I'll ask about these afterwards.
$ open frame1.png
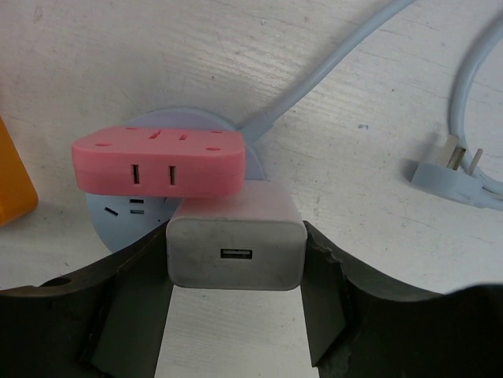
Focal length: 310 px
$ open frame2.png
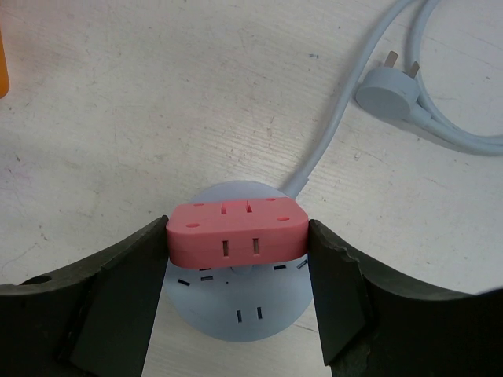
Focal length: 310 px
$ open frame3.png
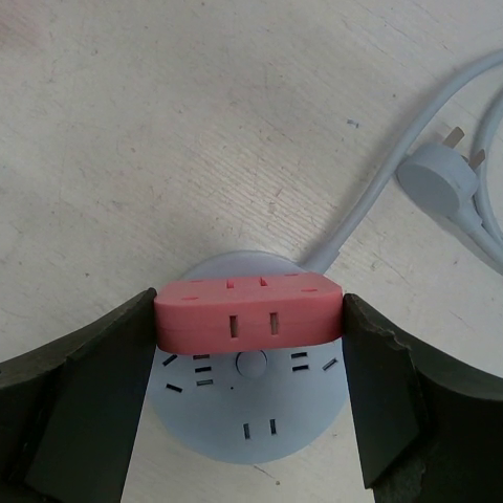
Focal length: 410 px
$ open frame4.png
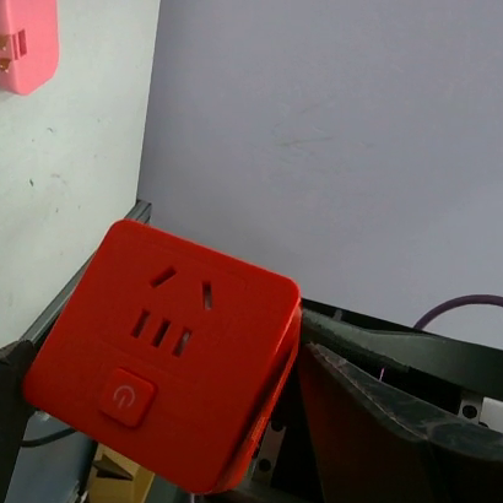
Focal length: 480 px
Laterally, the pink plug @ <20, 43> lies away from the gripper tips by 10 cm to the left.
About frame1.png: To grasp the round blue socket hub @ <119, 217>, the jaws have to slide left.
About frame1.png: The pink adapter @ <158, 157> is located 6 cm from the end effector's fingertips.
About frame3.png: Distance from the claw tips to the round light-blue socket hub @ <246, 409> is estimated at 7 cm.
